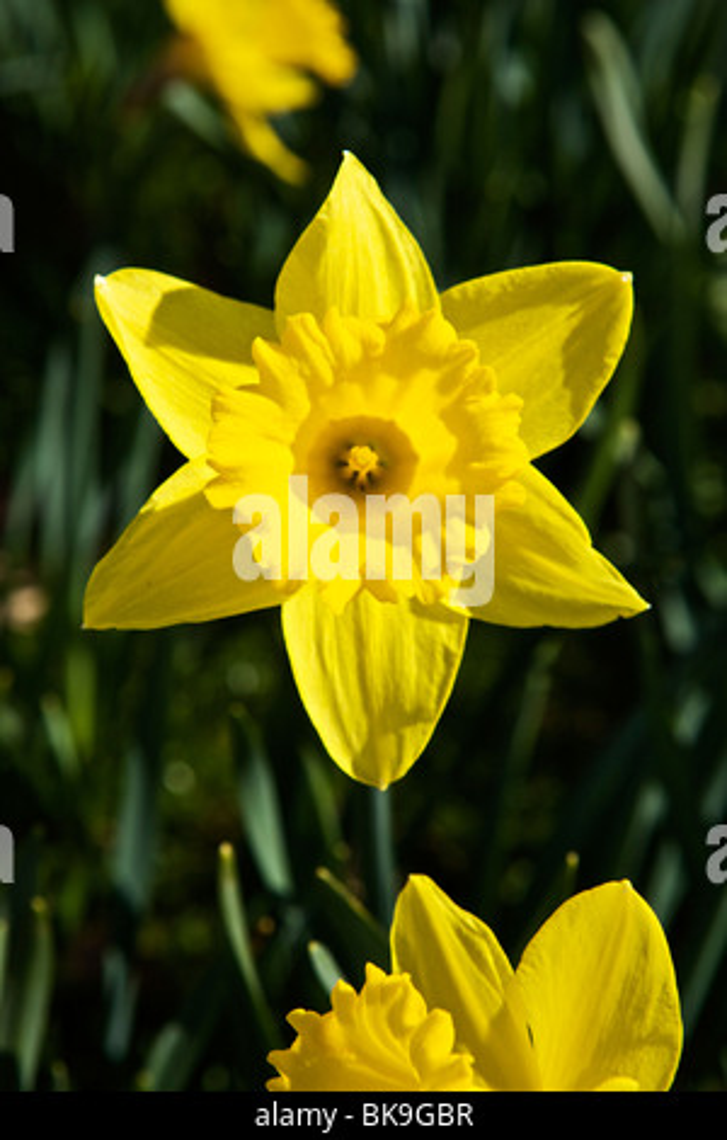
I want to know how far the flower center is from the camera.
I'd say 33.9 centimetres.
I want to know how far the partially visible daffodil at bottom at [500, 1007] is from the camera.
I'd say 29.4 centimetres.
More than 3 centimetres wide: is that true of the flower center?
No.
